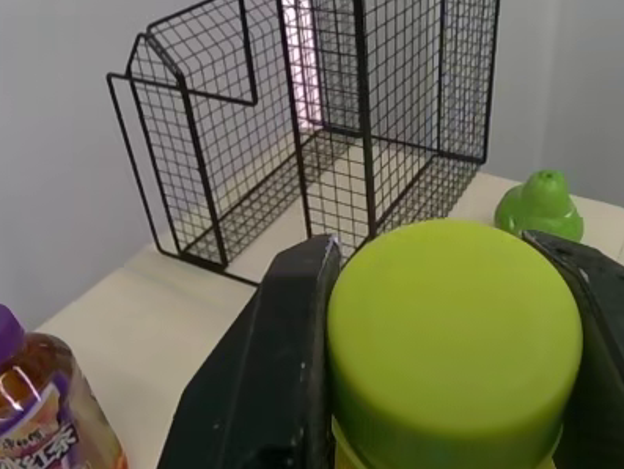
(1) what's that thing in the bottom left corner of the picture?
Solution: it's a drink bottle with a purple cap and brown liquid inside.
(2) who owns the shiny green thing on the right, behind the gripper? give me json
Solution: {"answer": "can't tell, the photo doesn't show who owns it"}
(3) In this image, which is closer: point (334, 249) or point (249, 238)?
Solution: point (334, 249)
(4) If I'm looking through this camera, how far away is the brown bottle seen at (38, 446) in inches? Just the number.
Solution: 13.4
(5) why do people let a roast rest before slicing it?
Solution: resting helps the meat hold on to its juices when it's cut.
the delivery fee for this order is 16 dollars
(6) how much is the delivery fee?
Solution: 16 dollars
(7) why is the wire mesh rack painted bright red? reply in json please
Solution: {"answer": "the wire mesh rack isn't red, it's black"}
